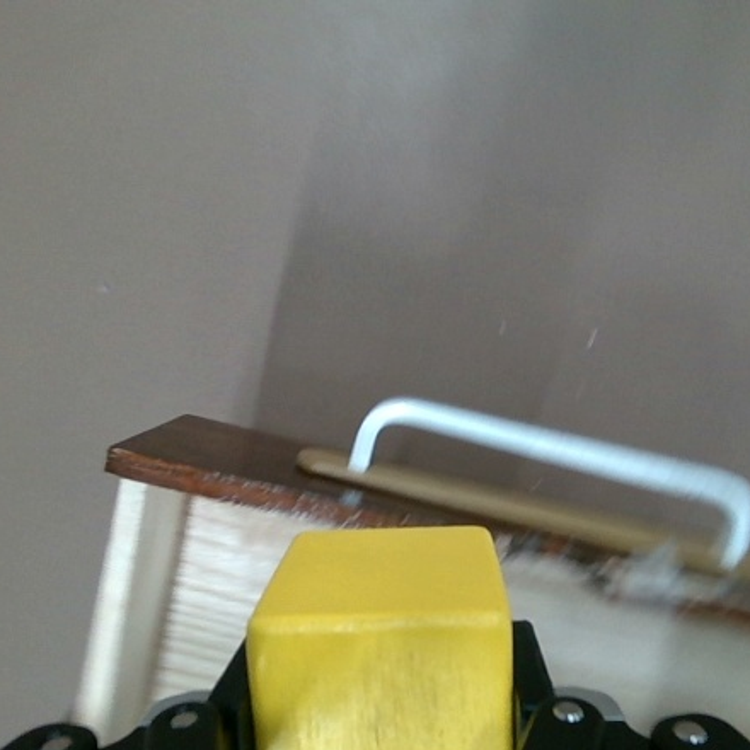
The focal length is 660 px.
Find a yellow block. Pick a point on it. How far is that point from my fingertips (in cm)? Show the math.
Where the fingertips would meet: at (392, 651), depth ≈ 16.4 cm
Yellow block: at (380, 626), depth ≈ 12.2 cm
Ahead = object depth - fingertip depth = 12.2 - 16.4 = -4.2 cm
Right of the fingertips ≈ 0.1 cm
Down from the fingertips ≈ -2.0 cm
Straight-line distance = sqrt(ahead^2 + right^2 + down^2) = sqrt((-4.2)^2 + 0.1^2 + (-2.0)^2) = 4.7 cm
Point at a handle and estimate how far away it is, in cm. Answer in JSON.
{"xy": [725, 490], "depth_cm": 26.0}
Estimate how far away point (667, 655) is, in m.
0.314
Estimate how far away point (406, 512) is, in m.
0.230
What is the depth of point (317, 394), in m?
0.396
